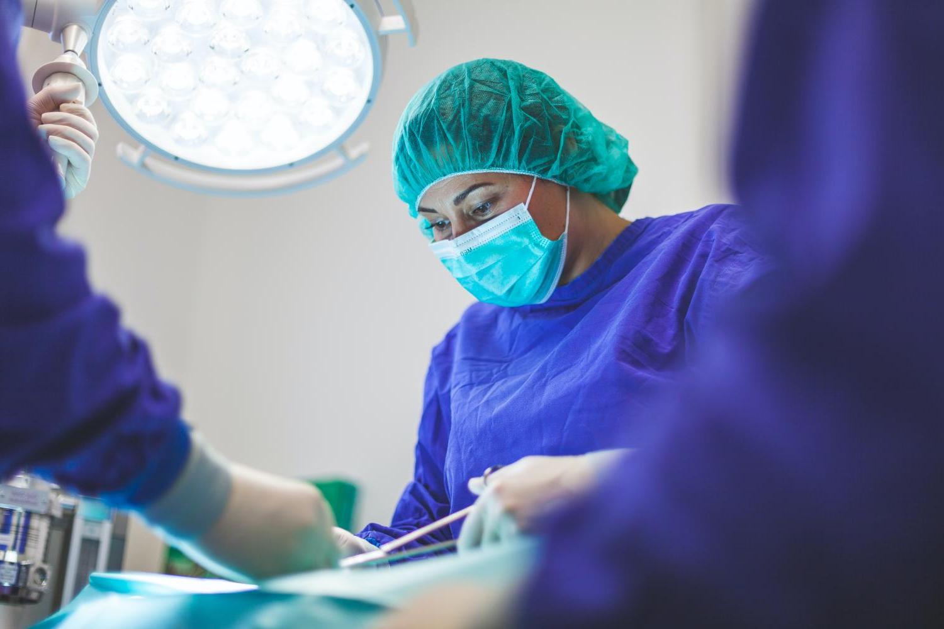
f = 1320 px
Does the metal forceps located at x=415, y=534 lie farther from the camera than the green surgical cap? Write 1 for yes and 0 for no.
0
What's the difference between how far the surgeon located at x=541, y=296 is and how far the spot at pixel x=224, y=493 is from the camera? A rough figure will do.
~0.5 m.
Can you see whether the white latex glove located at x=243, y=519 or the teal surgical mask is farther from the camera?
The teal surgical mask.
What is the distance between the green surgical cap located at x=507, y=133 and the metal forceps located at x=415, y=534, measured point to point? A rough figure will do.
~0.6 m.
